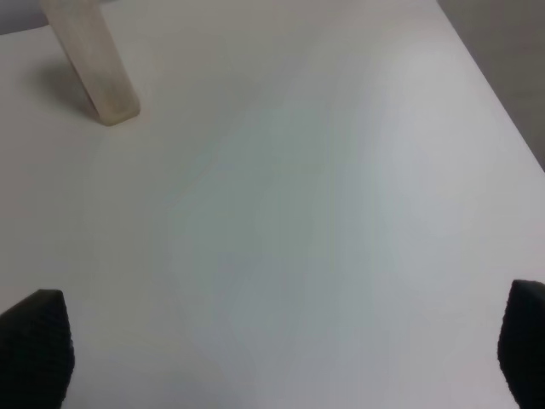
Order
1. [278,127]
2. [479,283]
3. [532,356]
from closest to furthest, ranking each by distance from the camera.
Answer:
[532,356] < [479,283] < [278,127]

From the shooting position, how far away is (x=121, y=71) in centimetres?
47.3

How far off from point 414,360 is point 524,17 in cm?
107.3

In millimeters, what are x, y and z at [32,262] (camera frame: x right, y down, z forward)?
(-186, 42, 405)

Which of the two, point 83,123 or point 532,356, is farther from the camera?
point 83,123

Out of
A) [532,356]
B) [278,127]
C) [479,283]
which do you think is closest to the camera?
[532,356]

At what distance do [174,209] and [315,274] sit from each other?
132 millimetres

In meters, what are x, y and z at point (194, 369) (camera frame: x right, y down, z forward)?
(-0.050, 0.107, 0.343)

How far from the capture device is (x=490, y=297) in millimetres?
359

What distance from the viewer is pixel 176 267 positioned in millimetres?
393

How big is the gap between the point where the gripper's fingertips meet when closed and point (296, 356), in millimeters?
234

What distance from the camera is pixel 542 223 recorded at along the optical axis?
39.4cm

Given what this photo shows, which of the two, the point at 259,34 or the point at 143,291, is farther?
the point at 259,34

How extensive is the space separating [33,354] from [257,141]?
1.248ft

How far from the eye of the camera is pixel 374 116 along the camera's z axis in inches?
18.90

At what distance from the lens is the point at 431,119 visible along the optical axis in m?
0.47

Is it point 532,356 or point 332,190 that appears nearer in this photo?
point 532,356

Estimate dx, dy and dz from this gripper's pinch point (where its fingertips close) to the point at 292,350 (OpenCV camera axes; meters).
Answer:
(0.010, 0.065, 0.226)

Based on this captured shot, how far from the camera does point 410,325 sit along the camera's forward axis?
351 millimetres

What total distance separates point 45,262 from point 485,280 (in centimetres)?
33.1

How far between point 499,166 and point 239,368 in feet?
0.89

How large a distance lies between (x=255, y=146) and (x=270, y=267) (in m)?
0.13

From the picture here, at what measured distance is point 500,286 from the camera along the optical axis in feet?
1.20

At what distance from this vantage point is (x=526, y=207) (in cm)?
40.5

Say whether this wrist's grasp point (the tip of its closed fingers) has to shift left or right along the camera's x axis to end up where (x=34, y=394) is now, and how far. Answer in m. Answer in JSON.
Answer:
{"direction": "left", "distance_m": 0.052}

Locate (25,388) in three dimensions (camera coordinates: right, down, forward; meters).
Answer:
(-0.047, 0.035, 0.100)

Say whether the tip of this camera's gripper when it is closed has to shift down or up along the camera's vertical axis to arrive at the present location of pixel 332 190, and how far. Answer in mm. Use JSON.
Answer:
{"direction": "up", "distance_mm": 45}
